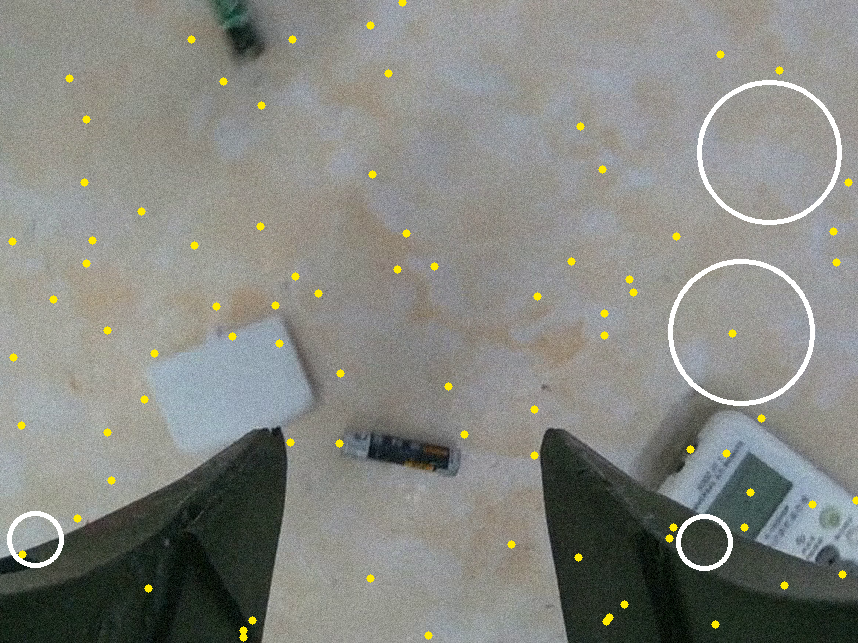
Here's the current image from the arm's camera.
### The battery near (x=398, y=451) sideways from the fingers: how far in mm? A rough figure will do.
6 left

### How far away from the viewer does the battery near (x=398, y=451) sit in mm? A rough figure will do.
222

